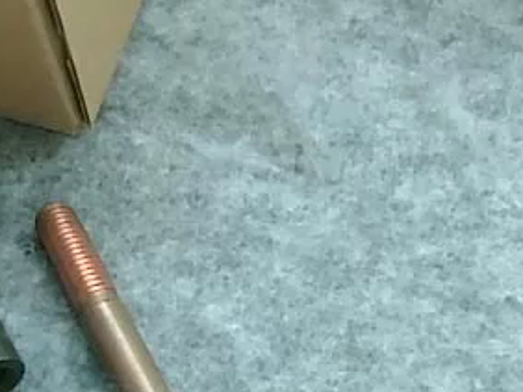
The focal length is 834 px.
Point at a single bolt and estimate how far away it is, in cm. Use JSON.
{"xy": [104, 311], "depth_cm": 17.5}
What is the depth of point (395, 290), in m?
0.185
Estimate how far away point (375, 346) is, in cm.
17.9
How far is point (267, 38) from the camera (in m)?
0.216
